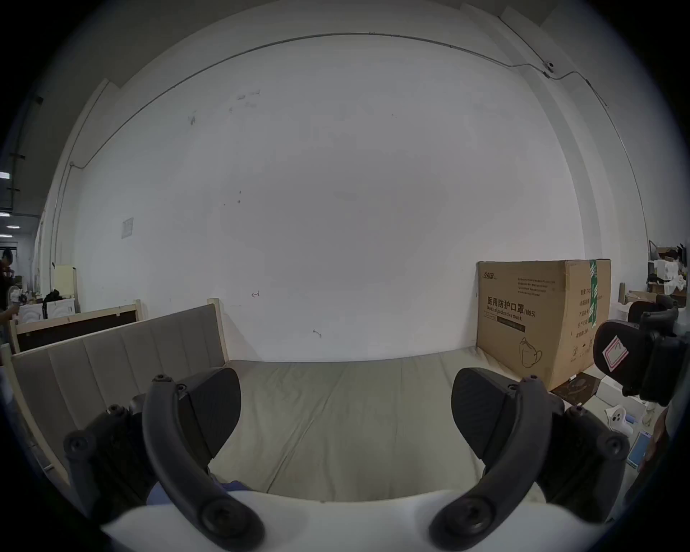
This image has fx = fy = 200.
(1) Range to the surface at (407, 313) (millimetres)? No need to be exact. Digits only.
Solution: 1036
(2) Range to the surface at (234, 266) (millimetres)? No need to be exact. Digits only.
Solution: 1054
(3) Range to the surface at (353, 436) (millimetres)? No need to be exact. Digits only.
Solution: 487
